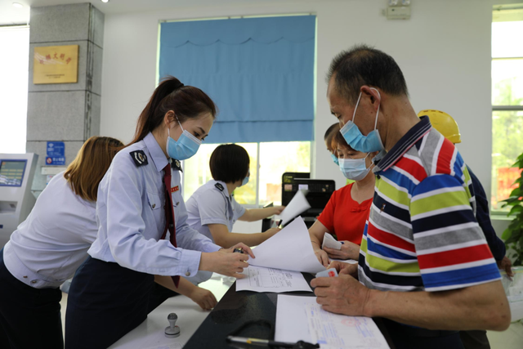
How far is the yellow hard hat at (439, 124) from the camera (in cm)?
162.5
